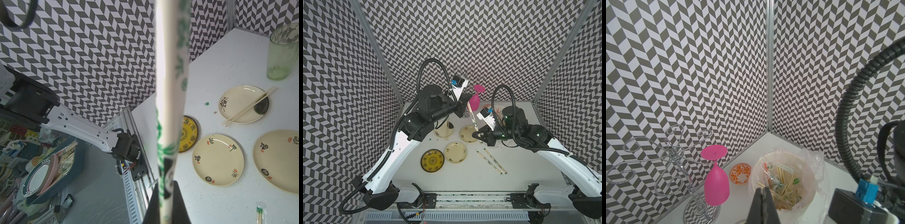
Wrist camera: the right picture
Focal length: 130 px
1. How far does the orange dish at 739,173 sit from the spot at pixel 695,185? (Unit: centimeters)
That's roughly 23 centimeters.
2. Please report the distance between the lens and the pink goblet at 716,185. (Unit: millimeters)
Roughly 389 millimeters.
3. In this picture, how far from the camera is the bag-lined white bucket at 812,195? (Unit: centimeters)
The camera is 31 centimeters from the bag-lined white bucket at 812,195.
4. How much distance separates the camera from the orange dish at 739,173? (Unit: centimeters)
The orange dish at 739,173 sits about 62 centimeters away.
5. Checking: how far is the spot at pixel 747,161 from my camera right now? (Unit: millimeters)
The depth is 708 millimeters.
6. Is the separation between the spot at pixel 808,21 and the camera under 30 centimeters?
No
